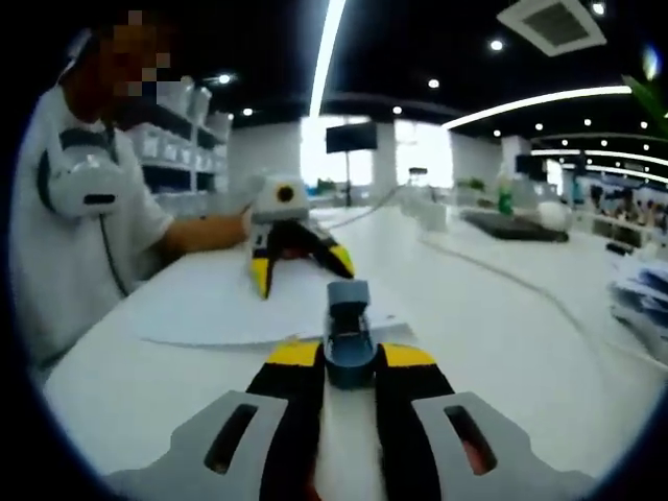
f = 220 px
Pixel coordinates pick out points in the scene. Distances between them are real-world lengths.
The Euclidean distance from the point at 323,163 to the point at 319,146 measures 1.2 feet.
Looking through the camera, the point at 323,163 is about 14.3 feet away.
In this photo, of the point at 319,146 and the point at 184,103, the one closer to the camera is the point at 184,103.
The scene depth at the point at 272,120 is 13.3 feet.
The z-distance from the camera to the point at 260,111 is 12.9 feet.
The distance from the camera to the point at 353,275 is 0.8 feet.
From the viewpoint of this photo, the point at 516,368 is 0.3 feet away.
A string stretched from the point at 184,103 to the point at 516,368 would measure 9.0 feet.
